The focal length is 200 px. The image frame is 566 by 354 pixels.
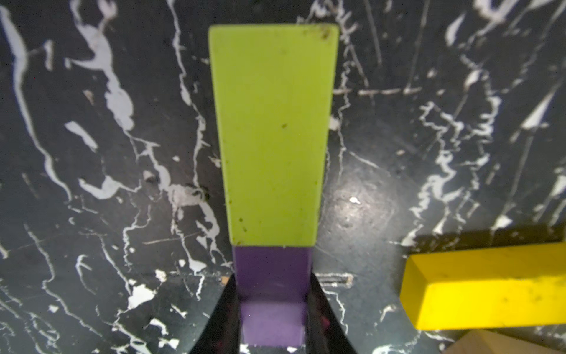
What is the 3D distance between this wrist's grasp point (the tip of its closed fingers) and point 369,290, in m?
0.046

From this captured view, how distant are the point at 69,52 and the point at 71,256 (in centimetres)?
8.8

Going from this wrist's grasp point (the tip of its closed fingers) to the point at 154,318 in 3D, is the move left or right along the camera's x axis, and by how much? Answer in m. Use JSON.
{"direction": "left", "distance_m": 0.071}

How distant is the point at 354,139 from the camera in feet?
0.224

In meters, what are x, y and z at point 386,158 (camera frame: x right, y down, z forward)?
(0.039, -0.005, 0.070)

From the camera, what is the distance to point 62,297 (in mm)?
109

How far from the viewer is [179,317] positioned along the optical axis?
0.371ft

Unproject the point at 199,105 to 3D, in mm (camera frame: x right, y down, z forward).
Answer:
(-26, -21, 65)

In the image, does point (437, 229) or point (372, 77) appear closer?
point (372, 77)

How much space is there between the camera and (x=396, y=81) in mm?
61

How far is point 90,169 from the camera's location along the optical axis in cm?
7.6

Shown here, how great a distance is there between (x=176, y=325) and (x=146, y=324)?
1.8 cm

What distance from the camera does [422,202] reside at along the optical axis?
0.077 m

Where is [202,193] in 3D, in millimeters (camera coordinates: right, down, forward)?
(-30, 7, 79)

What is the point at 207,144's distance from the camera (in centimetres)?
7.1

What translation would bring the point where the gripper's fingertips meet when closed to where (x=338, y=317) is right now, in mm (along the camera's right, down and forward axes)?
(34, 23, 13)

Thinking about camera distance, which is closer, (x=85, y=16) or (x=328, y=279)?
(x=85, y=16)

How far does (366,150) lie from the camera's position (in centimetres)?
6.9

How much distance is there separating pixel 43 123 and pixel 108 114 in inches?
0.97

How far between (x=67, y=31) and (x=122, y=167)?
0.041m

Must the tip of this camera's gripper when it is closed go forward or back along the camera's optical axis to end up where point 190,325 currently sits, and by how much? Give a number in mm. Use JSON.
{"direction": "forward", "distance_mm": 21}

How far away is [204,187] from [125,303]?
89mm

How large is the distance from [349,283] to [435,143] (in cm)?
6.9

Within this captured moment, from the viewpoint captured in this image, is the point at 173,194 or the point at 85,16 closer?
the point at 85,16

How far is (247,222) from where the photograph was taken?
0.065m
